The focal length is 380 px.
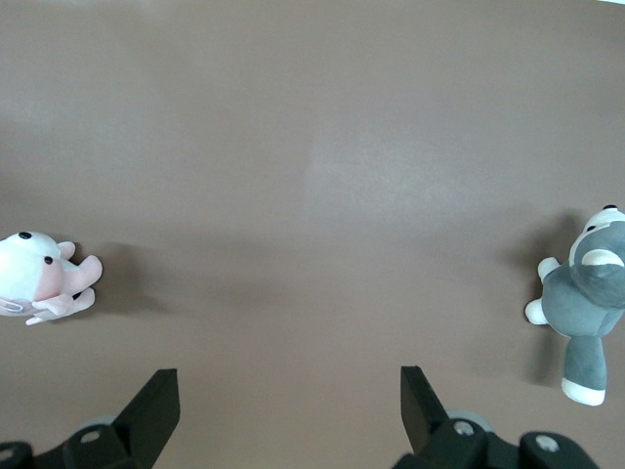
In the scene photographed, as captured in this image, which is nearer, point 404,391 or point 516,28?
point 404,391

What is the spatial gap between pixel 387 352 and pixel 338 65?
0.475 m

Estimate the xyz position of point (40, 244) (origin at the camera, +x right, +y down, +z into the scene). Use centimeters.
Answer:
(-36.8, 1.2, 50.2)

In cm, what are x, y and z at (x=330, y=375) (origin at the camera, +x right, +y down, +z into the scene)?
(2.7, 23.7, 64.0)

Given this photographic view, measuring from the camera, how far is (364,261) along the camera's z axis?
62.3cm

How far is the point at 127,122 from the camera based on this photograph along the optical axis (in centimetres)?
61.1

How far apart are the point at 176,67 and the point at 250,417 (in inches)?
23.47

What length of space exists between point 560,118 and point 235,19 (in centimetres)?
54.1

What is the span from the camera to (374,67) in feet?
1.963

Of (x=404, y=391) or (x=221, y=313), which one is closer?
(x=404, y=391)

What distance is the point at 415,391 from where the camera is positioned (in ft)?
0.416

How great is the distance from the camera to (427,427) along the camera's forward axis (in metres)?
0.114

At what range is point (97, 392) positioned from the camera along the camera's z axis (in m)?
0.650

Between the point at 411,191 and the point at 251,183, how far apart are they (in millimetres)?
261

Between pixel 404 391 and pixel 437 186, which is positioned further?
pixel 437 186

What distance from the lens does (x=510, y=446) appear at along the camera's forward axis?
10.4 cm

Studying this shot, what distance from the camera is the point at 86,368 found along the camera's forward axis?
647 mm
